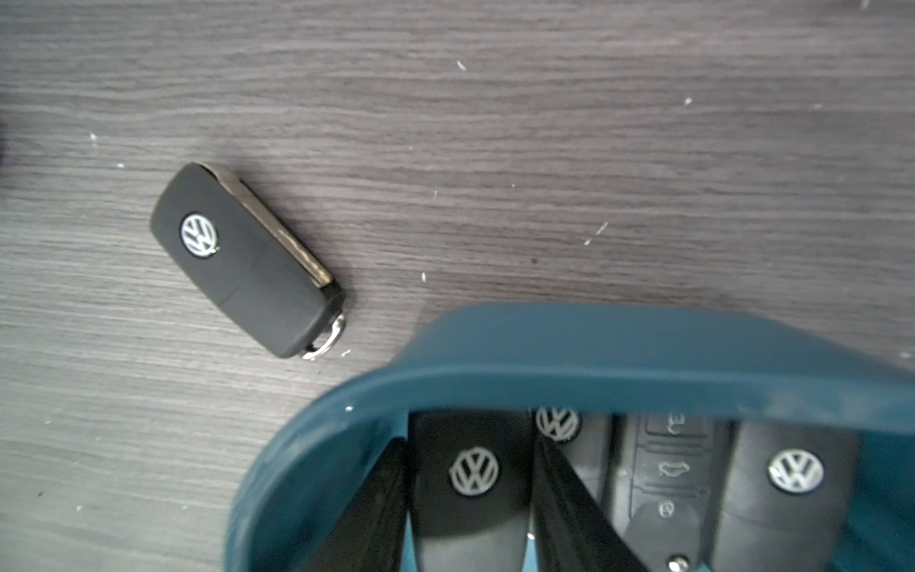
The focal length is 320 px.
From the car key located at [471, 515], how far is the loose key located at [248, 267] (mm)? Answer in JSON. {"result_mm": 94}
is the loose key located at [248, 267] thinner than 20 millimetres across
Answer in JSON. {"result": false}
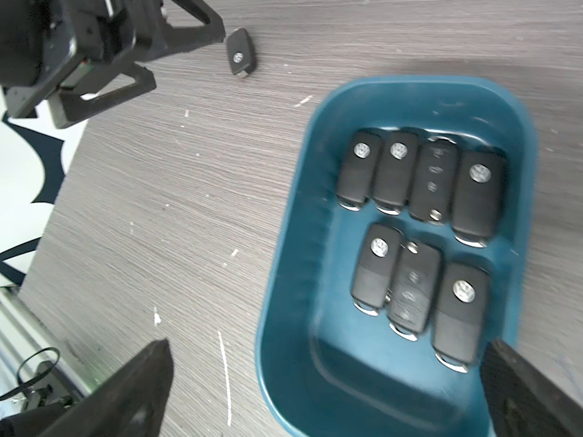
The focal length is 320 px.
From the key fobs located at [477, 186], how far is the car key located at [241, 53] (mm)? Answer in JSON. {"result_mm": 328}
